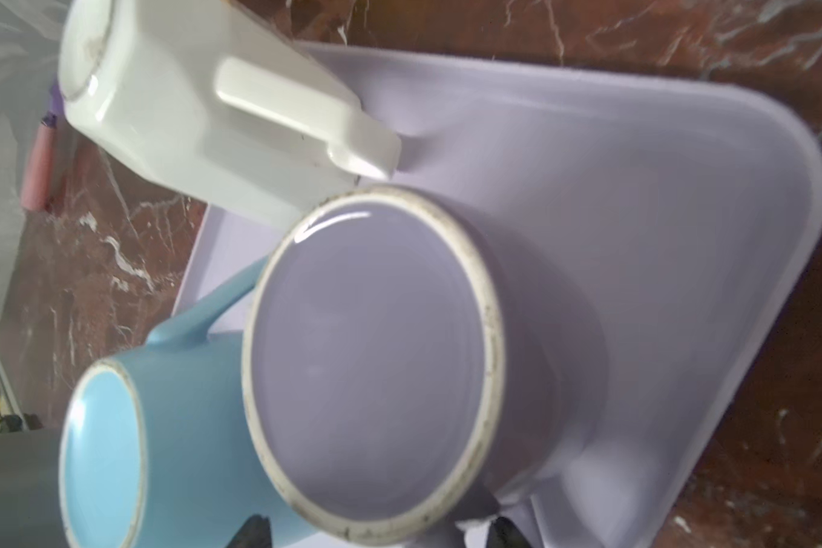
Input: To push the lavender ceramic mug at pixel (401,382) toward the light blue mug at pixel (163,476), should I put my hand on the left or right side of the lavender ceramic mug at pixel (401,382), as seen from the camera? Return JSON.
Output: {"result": "right"}
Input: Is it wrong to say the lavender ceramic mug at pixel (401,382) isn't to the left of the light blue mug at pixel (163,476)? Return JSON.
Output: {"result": "no"}
